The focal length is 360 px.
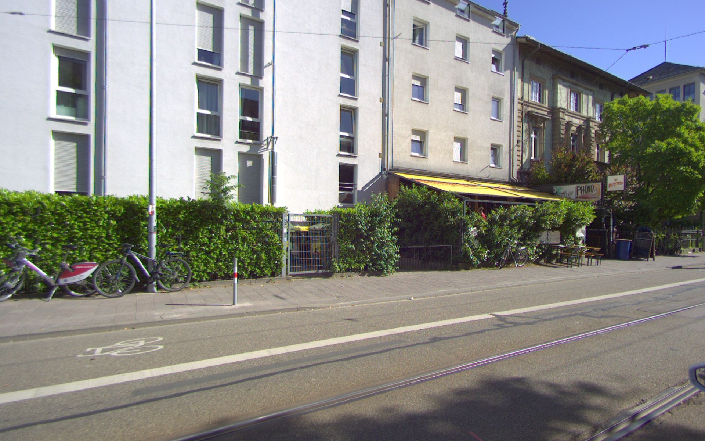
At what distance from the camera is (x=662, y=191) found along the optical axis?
21.0 meters

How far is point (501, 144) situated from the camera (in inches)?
916

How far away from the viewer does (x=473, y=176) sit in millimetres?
21395

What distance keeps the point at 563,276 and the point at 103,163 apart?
1586 cm

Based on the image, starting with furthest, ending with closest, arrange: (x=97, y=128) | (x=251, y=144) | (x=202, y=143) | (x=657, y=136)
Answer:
(x=657, y=136)
(x=251, y=144)
(x=202, y=143)
(x=97, y=128)

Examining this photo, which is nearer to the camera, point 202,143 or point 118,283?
point 118,283

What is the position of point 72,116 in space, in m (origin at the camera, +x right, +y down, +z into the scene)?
(-9.43, -3.42, 12.05)

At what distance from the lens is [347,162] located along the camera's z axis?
17.6m

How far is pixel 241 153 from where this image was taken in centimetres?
1492

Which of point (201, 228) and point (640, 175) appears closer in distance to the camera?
point (201, 228)

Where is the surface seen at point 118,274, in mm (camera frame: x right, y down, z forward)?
(-4696, 984, 7172)

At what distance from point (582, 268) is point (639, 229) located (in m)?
8.41

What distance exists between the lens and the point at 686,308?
652cm

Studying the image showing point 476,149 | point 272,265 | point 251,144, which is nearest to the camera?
point 272,265

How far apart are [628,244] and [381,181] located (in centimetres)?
1347

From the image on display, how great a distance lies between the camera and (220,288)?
833cm

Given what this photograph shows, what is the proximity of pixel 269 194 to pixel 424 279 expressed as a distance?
7540mm

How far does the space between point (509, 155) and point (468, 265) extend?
13283mm

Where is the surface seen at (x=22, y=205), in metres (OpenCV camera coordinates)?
(-6.40, -0.33, 6.95)

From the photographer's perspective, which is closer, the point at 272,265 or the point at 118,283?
the point at 118,283

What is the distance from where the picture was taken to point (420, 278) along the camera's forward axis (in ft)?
34.5

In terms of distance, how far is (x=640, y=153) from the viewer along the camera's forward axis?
72.2 feet

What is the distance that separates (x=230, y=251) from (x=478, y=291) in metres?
6.30
